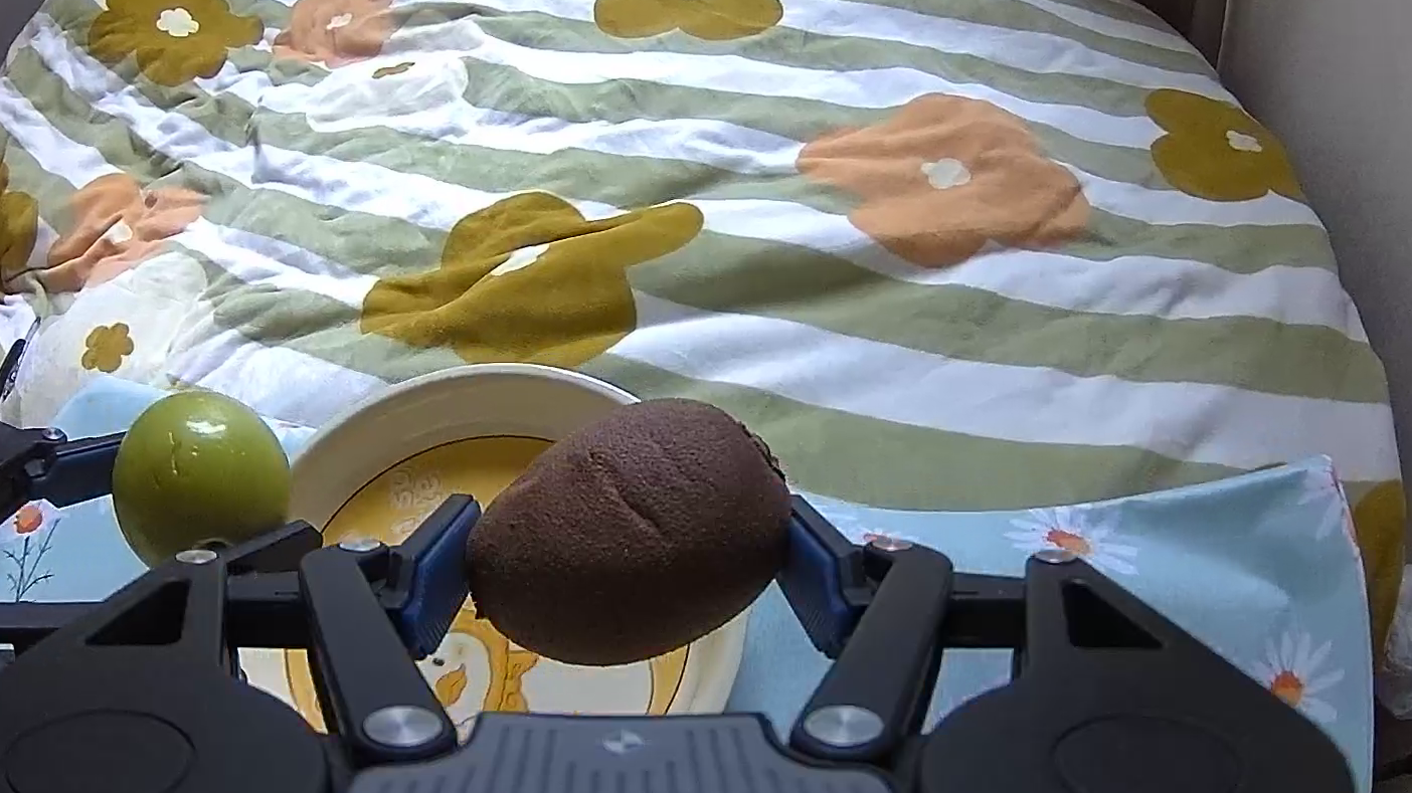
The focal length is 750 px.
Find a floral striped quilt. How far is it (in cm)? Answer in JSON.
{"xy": [960, 228], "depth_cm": 61.0}
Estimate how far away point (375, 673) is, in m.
0.066
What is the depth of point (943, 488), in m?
0.467
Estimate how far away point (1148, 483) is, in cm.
41.9
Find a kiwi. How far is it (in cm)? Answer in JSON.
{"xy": [648, 528], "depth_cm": 11.5}
